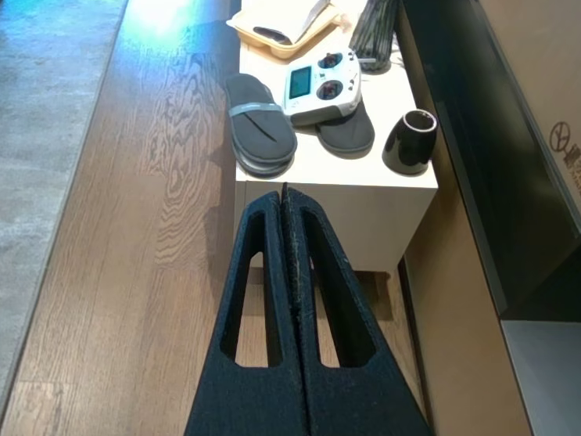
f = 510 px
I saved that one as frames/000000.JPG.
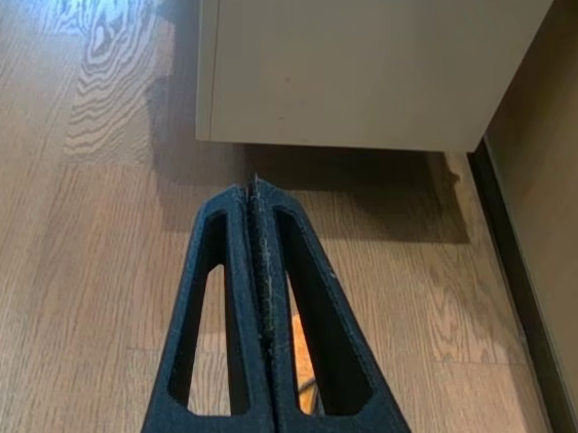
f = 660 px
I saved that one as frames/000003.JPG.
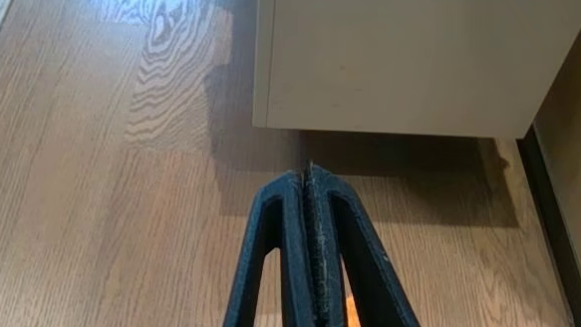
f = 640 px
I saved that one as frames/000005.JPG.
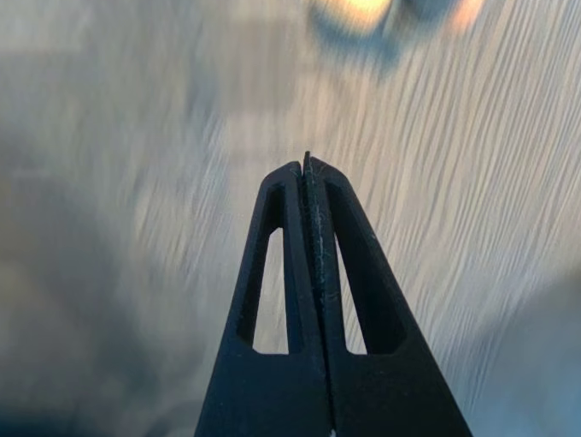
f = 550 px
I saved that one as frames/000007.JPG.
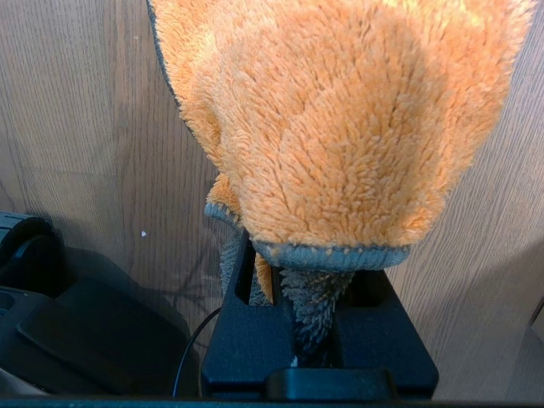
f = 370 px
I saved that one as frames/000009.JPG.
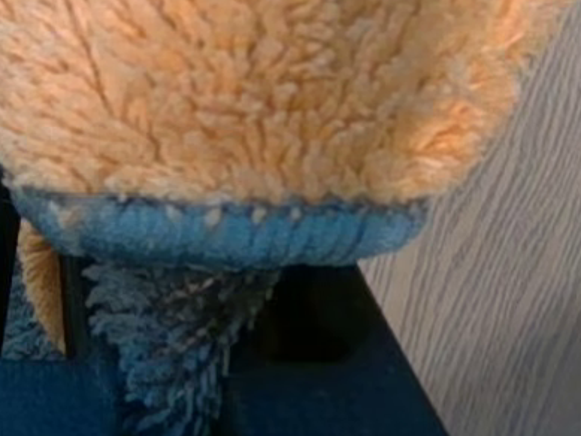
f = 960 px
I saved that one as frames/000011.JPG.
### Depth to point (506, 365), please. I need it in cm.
60.4

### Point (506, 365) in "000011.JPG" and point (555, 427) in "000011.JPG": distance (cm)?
5.8

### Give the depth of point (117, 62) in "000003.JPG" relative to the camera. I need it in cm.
111.8

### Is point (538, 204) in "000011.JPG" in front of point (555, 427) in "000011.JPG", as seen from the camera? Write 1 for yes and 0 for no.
1

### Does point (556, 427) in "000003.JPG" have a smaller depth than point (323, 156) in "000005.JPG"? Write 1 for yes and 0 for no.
1

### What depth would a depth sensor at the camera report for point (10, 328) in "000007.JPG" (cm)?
41.7

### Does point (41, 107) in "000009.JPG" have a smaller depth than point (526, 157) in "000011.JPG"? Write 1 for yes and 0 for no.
1

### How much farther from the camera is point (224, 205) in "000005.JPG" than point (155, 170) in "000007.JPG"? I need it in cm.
58.6

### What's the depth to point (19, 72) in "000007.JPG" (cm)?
28.4

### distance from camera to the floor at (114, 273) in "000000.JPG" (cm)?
121.8

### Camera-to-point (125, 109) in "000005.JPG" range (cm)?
104.3

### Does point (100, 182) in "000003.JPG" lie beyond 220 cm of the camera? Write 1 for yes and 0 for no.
0

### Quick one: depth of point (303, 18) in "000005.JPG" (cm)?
76.0

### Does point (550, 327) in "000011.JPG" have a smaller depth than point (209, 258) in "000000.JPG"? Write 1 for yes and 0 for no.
1

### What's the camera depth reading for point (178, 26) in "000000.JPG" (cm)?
190.2

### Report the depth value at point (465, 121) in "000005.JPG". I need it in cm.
89.5

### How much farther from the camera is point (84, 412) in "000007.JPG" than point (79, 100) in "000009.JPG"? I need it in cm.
8.4

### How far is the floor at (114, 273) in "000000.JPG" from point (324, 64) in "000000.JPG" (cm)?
70.5

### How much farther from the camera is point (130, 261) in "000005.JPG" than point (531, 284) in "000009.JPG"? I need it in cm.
33.4

